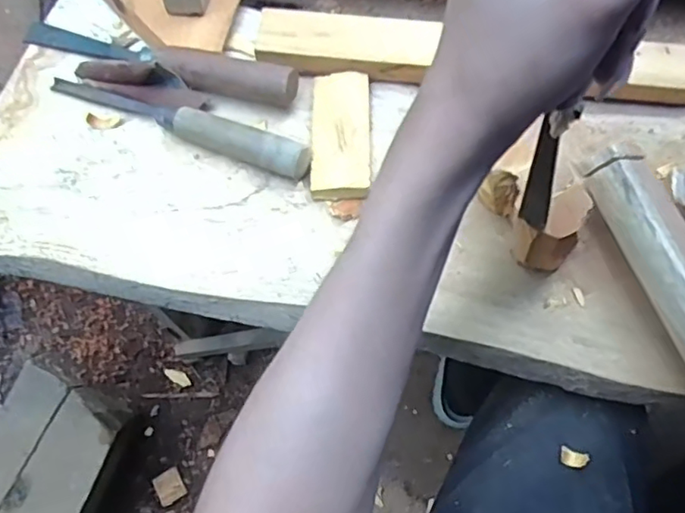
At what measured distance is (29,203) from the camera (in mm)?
487

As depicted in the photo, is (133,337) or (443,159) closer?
(443,159)

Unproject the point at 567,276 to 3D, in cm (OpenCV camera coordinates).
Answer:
(17.1, 1.5, 45.5)

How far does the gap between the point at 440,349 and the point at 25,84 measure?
0.425m

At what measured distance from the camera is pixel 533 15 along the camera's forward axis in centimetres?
19.7

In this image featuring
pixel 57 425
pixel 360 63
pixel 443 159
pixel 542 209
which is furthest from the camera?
pixel 57 425

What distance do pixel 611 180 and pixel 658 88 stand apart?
0.144 metres

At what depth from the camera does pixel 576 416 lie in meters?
0.454

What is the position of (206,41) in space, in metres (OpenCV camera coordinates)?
(-0.119, -0.189, 0.524)

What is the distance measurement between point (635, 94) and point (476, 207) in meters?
0.180

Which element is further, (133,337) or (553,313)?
(133,337)

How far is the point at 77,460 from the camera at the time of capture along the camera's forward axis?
830 millimetres

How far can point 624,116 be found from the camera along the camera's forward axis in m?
0.509

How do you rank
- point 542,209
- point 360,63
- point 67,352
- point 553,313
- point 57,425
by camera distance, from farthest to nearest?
point 67,352
point 57,425
point 360,63
point 553,313
point 542,209

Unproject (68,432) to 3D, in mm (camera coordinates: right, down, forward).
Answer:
(-382, 246, 837)

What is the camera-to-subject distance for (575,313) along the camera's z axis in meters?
0.445

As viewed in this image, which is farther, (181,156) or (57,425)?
(57,425)

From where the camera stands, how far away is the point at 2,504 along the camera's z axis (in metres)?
0.793

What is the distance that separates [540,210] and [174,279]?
0.890 feet

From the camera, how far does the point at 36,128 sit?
513 millimetres

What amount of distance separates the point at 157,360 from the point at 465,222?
2.494 ft

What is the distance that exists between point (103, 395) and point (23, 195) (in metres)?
0.634

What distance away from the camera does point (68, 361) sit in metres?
1.069
